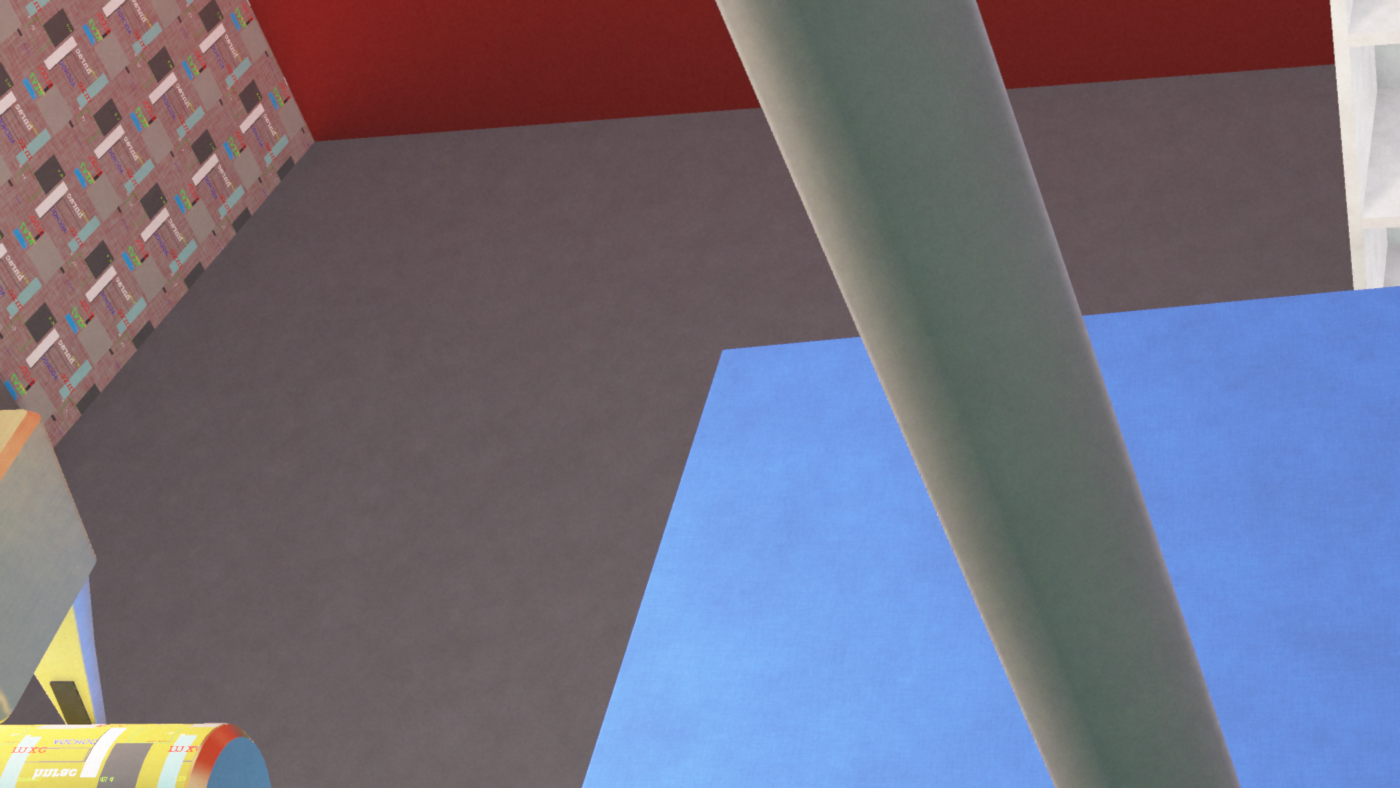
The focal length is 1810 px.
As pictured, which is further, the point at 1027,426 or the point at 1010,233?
the point at 1027,426

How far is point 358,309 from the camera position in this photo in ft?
9.972

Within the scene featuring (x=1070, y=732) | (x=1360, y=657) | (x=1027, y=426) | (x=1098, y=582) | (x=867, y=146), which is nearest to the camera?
(x=867, y=146)

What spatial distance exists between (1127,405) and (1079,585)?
60.1cm

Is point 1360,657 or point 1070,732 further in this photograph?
point 1360,657

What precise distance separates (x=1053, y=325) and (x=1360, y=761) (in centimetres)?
47.9

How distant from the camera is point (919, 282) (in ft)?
1.348

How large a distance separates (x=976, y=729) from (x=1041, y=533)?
0.458m

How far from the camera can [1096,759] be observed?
511 mm

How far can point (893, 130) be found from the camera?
0.387 metres

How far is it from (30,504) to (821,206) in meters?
0.245

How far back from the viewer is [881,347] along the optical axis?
434mm

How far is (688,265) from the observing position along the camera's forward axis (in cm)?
285.8

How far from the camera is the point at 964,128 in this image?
39.3 cm

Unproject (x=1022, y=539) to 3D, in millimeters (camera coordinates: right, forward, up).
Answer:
(81, 458, -37)

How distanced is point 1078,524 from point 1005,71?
2.620 metres

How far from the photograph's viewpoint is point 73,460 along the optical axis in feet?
9.581

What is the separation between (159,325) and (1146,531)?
9.574ft

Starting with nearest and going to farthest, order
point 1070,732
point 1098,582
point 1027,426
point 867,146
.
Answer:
point 867,146
point 1027,426
point 1098,582
point 1070,732

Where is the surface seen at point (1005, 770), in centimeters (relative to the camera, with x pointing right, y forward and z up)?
(14.6, 86.9, -18.0)

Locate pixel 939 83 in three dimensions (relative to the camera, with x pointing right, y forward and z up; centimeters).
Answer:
(5.1, 38.5, 6.6)

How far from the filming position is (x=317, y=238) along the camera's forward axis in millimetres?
3278
